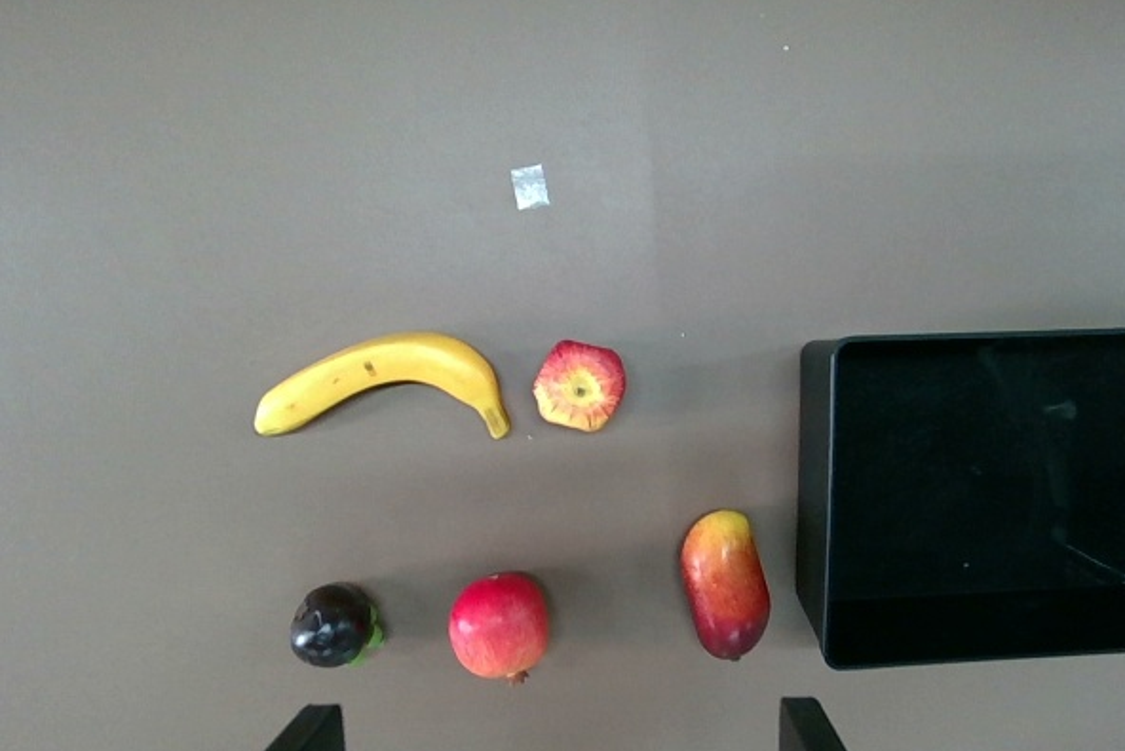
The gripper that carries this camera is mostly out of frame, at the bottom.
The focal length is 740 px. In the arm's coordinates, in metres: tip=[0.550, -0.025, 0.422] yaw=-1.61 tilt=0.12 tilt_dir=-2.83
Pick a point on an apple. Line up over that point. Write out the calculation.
Apple: pixel (580, 385)
Where the gripper would land: (577, 423)
Offset right in the image ≈ 0.003 m
Offset up in the image ≈ 0.027 m
Image right, in the arm's axes = (cos(yaw), sin(yaw)) = (cos(-1.61), sin(-1.61)) = (-0.039, -0.999)
Image up, in the arm's axes = (-sin(yaw), cos(yaw)) = (0.999, -0.039)
Move = offset right × image right + offset up × image up = 0.003 × (-0.039, -0.999) + 0.027 × (0.999, -0.039) = (0.027, -0.004) m
Target = tip + move = (0.550, -0.025) + (0.027, -0.004) = (0.577, -0.029) m
Distance to move = √(0.027² + (-0.004)²) = 0.027 m
Lined up before the move (within 0.02 m)? 0.027 ≥ 0.02, so no
